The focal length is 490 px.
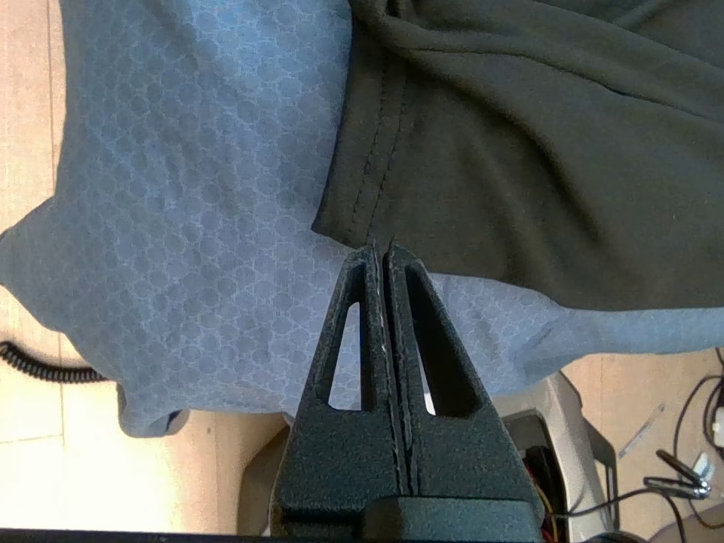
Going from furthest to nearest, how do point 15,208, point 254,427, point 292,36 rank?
point 254,427
point 15,208
point 292,36

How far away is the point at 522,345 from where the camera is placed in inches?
9.18

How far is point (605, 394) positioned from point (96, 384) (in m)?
0.971

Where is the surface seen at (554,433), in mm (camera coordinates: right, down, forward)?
(250, 211, 649)

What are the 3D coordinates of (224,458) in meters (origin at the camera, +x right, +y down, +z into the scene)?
(-0.204, 0.277, 0.712)

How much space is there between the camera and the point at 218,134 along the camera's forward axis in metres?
0.166

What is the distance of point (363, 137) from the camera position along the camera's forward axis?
0.163 meters

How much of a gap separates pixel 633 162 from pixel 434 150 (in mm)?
75

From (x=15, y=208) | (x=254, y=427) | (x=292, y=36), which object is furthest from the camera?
(x=254, y=427)

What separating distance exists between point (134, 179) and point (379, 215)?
0.088 meters

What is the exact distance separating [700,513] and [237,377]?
1.418 meters

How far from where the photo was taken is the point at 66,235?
0.611 ft

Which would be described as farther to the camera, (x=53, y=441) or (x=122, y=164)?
(x=53, y=441)

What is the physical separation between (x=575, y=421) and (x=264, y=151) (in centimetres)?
64.7

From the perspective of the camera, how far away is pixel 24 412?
1.969ft

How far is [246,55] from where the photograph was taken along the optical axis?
0.531 feet

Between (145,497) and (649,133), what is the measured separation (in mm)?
729

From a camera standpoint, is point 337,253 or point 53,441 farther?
point 53,441

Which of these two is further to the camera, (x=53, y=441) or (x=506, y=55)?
(x=53, y=441)

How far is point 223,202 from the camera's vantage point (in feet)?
0.558

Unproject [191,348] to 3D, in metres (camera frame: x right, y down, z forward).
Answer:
(-0.064, 0.029, 0.182)

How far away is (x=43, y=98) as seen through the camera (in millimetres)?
606

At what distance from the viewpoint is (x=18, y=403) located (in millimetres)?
597
